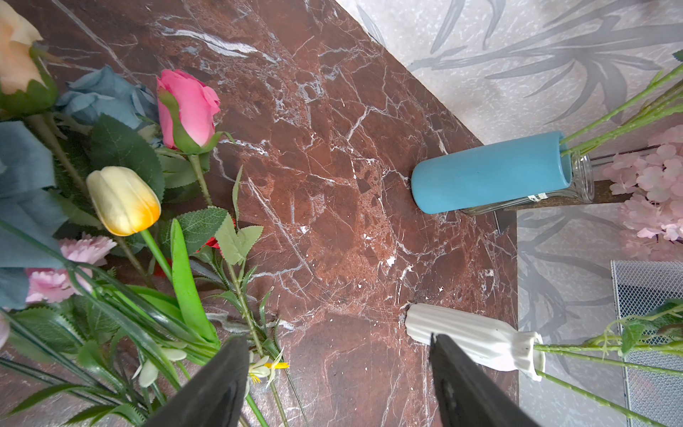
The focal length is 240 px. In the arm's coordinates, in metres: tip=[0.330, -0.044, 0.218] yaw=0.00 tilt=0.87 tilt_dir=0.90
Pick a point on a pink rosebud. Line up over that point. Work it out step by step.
Pink rosebud: pixel (189, 107)
Spot straight below the gripper: (236, 296)
Offset right in the picture ≈ -0.054 m
Offset up in the picture ≈ 0.140 m
Picture right, in the arm's axes = (cos(yaw), sin(yaw)) = (cos(0.00), sin(0.00)) = (1.000, 0.000)
Picture up, in the arm's axes = (-sin(yaw), cos(yaw)) = (0.000, 1.000)
Move = offset right × picture right + offset up × picture up = -0.054 × (1.000, 0.000) + 0.140 × (0.000, 1.000) = (-0.054, 0.140) m
New position = tip + move = (0.330, -0.044) + (-0.054, 0.140) = (0.276, 0.096) m
Length of the move = √((-0.054)² + 0.140²) = 0.150 m
Lined up already (within 0.02 m)? 0.150 ≥ 0.02, so no
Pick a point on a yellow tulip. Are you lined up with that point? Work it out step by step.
Yellow tulip: pixel (121, 200)
Spot straight below the gripper: (236, 296)
Offset right in the picture ≈ -0.085 m
Offset up in the picture ≈ 0.068 m
Picture right, in the arm's axes = (cos(yaw), sin(yaw)) = (cos(0.00), sin(0.00)) = (1.000, 0.000)
Picture up, in the arm's axes = (-sin(yaw), cos(yaw)) = (0.000, 1.000)
Move = offset right × picture right + offset up × picture up = -0.085 × (1.000, 0.000) + 0.068 × (0.000, 1.000) = (-0.085, 0.068) m
New position = tip + move = (0.330, -0.044) + (-0.085, 0.068) = (0.245, 0.024) m
Length of the move = √((-0.085)² + 0.068²) = 0.109 m
Lined up (within 0.02 m)? 0.109 ≥ 0.02, so no
